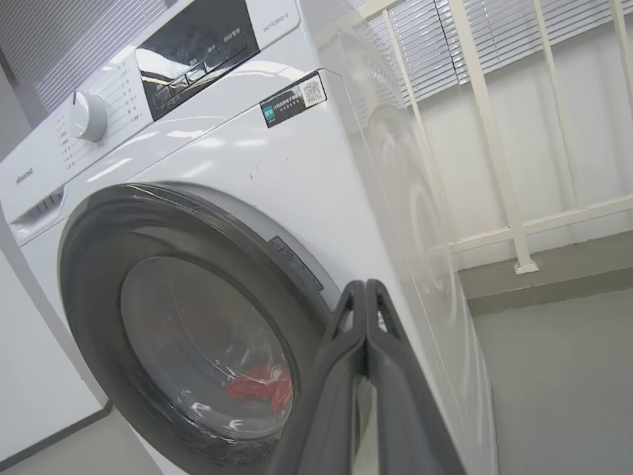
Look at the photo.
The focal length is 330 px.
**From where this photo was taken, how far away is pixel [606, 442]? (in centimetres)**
Approx. 48.3 centimeters.

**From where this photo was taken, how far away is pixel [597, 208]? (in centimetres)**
Approx. 83.2 centimeters.

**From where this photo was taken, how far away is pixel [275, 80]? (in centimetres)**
Approx. 29.6 centimeters.

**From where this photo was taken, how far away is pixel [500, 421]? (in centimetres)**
Approx. 61.6 centimeters.

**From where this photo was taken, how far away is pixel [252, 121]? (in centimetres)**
Approx. 31.7 centimeters.

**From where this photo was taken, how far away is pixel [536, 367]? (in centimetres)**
Approx. 69.4 centimeters.

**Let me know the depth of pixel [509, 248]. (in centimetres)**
Approx. 100.3 centimeters.

